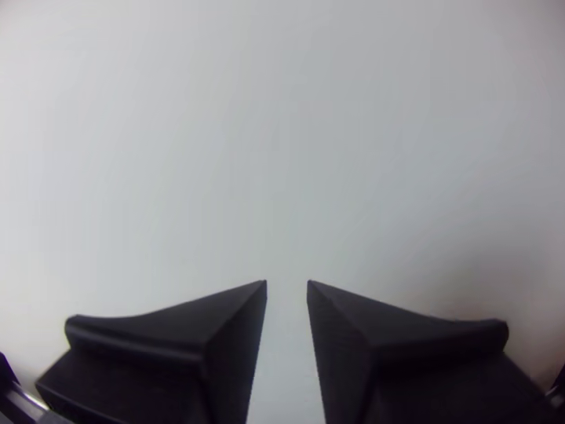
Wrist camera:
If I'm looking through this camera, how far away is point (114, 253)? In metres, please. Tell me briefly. In this image, the depth of point (114, 253) is roughly 0.231 metres.
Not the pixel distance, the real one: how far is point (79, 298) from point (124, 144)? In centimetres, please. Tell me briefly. Straight-line distance, point (79, 298) to point (124, 144): 19.0 centimetres.
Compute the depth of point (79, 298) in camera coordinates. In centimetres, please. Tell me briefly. The range from the camera to point (79, 298) is 24.2 centimetres.
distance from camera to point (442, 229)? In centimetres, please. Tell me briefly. The z-distance from the camera to point (442, 229) is 21.0 centimetres.
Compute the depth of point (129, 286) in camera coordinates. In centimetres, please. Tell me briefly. The distance from the camera to point (129, 286) is 23.3 centimetres.
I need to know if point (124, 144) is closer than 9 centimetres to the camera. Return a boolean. False
